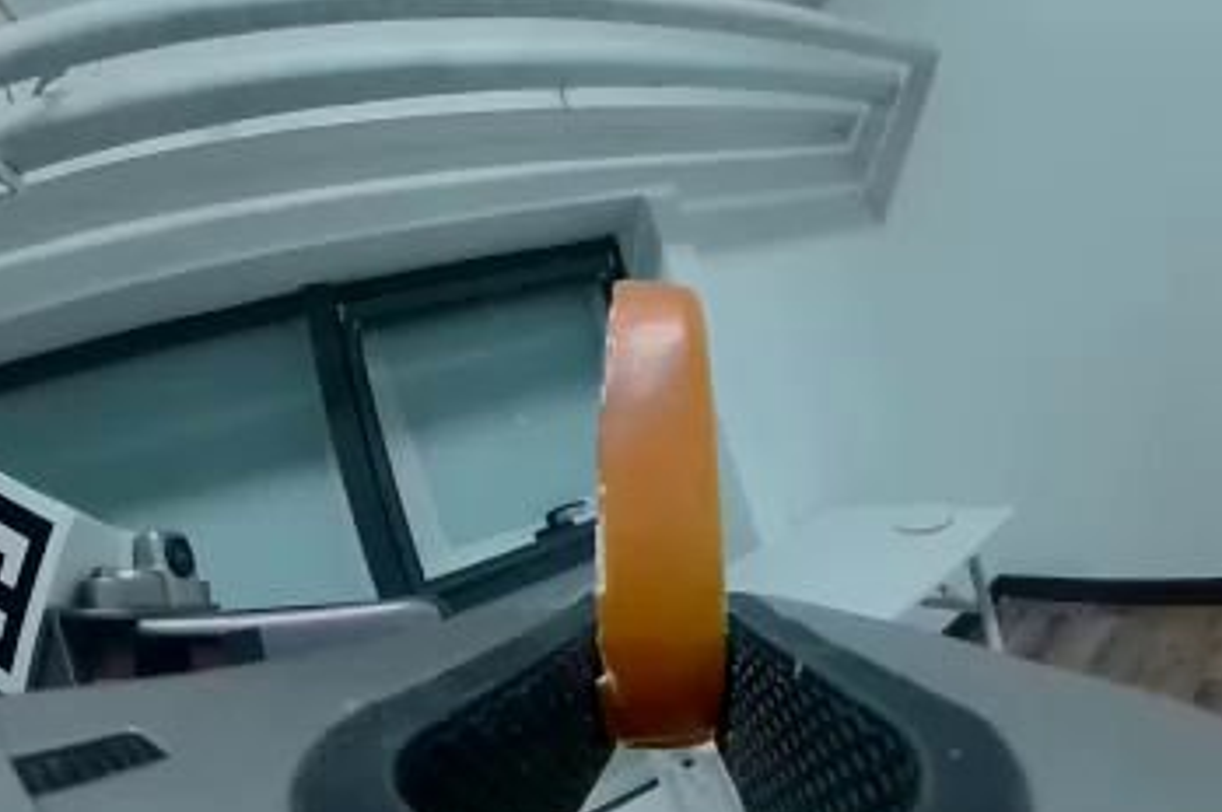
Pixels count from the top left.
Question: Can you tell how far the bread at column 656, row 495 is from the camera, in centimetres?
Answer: 9.6

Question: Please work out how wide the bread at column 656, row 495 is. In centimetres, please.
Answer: 2.3

